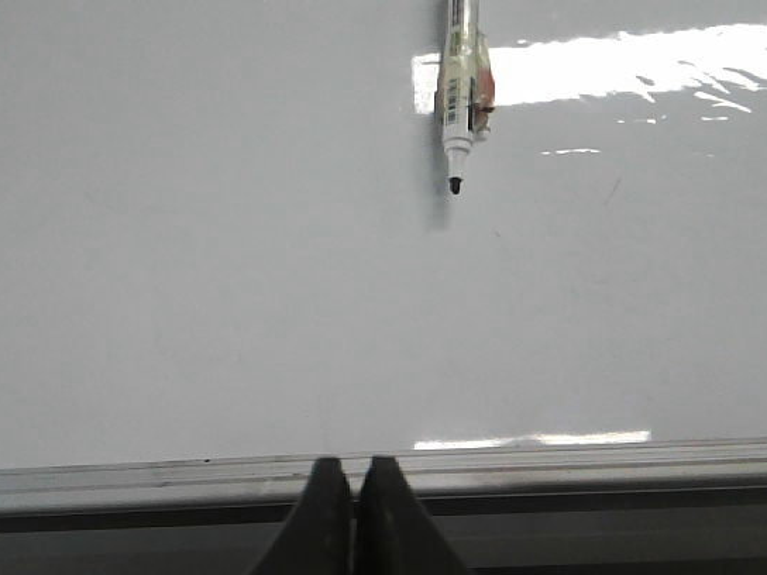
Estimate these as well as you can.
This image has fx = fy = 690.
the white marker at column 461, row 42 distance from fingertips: 11.3 in.
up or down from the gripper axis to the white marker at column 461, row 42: Up.
